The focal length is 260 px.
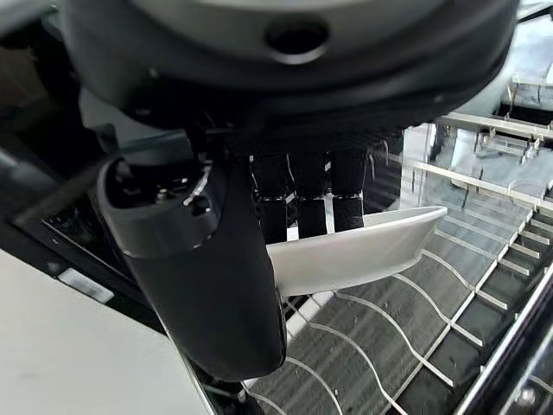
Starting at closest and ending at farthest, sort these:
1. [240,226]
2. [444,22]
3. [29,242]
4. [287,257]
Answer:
1. [444,22]
2. [240,226]
3. [287,257]
4. [29,242]

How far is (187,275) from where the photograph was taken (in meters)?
0.061

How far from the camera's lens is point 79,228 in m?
0.230

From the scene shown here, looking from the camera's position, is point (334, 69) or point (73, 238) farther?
point (73, 238)

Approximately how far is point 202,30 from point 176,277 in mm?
49

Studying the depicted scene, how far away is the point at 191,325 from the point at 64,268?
0.236m

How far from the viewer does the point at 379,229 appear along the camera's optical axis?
0.338 feet

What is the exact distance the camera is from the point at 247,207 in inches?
2.67

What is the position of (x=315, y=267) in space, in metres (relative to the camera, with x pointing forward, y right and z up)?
(0.104, 0.016, -0.021)

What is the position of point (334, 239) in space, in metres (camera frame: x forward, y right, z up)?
(0.100, 0.023, -0.009)

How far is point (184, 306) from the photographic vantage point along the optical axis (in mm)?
66

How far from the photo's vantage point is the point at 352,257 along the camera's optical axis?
0.106 metres

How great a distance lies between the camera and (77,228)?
228mm

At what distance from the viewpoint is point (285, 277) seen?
0.331 ft

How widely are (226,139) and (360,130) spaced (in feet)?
0.107

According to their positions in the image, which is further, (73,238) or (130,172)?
(73,238)

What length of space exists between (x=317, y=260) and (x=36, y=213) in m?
0.230

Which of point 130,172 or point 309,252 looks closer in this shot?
point 130,172

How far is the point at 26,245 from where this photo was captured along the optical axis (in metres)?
0.210

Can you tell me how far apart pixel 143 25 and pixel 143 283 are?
0.051 m

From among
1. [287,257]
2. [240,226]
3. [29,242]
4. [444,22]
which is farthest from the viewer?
[29,242]

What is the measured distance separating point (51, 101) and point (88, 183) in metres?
0.065

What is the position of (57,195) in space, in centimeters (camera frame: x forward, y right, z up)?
(20.8, -17.4, 1.6)
